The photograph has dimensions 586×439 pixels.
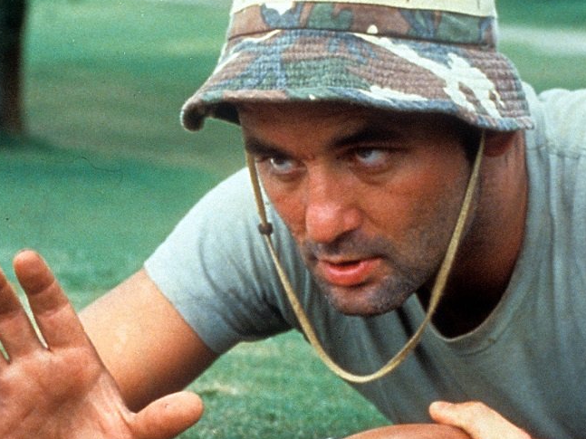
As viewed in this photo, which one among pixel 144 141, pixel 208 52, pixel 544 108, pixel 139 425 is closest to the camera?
pixel 139 425

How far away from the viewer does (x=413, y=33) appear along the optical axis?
2.98 m

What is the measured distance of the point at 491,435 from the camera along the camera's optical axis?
9.68ft

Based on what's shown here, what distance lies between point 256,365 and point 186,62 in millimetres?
26038

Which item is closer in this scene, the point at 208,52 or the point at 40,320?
the point at 40,320

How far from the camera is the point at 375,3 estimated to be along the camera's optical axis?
296cm

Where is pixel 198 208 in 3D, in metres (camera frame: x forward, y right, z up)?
(3.90, -0.26, 0.03)

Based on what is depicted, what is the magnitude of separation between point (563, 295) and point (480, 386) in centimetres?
34

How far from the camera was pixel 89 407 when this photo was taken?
122 inches

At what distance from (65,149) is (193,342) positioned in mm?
19643

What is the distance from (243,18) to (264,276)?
0.87m

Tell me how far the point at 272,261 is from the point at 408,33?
0.96m

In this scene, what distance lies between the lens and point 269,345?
22.1 feet

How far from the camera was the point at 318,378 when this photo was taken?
5.84 m

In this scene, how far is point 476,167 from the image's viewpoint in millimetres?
3067

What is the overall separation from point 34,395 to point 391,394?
1093 mm

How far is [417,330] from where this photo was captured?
11.0 feet

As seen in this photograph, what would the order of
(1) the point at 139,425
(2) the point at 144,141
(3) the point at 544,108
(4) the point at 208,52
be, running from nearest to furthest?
(1) the point at 139,425
(3) the point at 544,108
(2) the point at 144,141
(4) the point at 208,52

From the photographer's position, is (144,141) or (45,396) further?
(144,141)

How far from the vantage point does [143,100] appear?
92.4 feet

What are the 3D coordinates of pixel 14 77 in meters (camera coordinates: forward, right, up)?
(22.13, -4.42, 2.25)

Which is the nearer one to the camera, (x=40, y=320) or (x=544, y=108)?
(x=40, y=320)

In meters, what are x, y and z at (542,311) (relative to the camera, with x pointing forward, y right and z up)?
(3.38, 0.60, -0.22)
